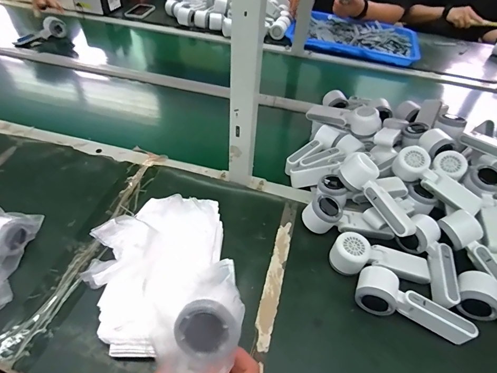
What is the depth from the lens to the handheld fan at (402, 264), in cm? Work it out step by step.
Edges: (329, 253), (427, 264)
True size parallel to the image plane ≈ 16.7 cm
Apparent size = √((427 - 329)² + (264 - 253)²) = 99 px
Focal length ≈ 320 px
Depth = focal length · true size / apparent size = 320 · 16.7 / 99 = 54.0 cm
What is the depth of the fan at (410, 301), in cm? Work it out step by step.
Edges: (358, 278), (476, 337)
True size parallel to the image plane ≈ 20.2 cm
Apparent size = √((476 - 358)² + (337 - 278)²) = 132 px
Depth = focal length · true size / apparent size = 320 · 20.2 / 132 = 49.0 cm
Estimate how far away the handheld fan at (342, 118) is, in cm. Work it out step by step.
Edges: (307, 119), (381, 120)
True size parallel to the image plane ≈ 17.5 cm
Apparent size = √((381 - 307)² + (120 - 119)²) = 74 px
Depth = focal length · true size / apparent size = 320 · 17.5 / 74 = 75.7 cm
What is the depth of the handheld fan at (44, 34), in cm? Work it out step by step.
Edges: (12, 42), (66, 28)
True size parallel to the image plane ≈ 18.9 cm
Apparent size = √((66 - 12)² + (42 - 28)²) = 56 px
Depth = focal length · true size / apparent size = 320 · 18.9 / 56 = 108.0 cm
